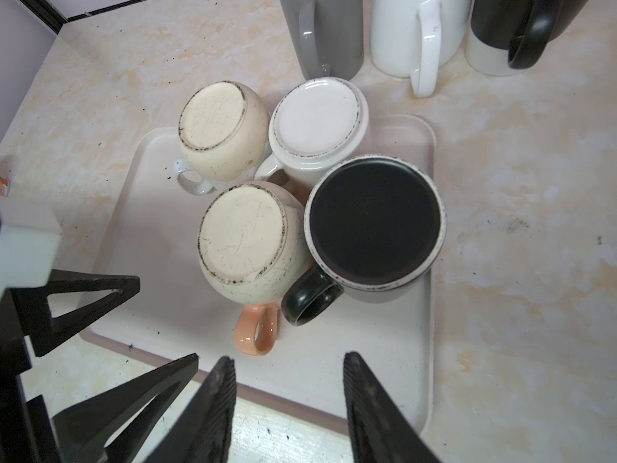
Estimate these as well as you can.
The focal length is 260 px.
Prompt: Which is the more distant of the peach-handled mug @ 249,240 and the spot at 0,119?
Response: spot at 0,119

Prompt: Relative to the camera, is the tabletop @ 528,201 nearer than the squat black mug @ 372,220?
Response: No.

Prompt: Give me the range from the camera to the spot at 211,280. Give it in centimeters.
Response: 17

Prompt: Along the viewing direction, how far away is the tray @ 384,321? Give it in centimeters.
Response: 23

Prompt: The tray @ 384,321 is how far from the peach-handled mug @ 249,240? Give it in centimeters.
Response: 13

Prompt: Where along the depth axis is the spot at 187,266, counting from the camera? Give it in centimeters.
Response: 29

Prompt: Estimate how far the tabletop @ 528,201 lies from the squat black mug @ 372,220 in the physical scene. Give it in centimeters.
Response: 16

Prompt: Camera distance of the spot at 458,325? Give it in centimeters.
Response: 22

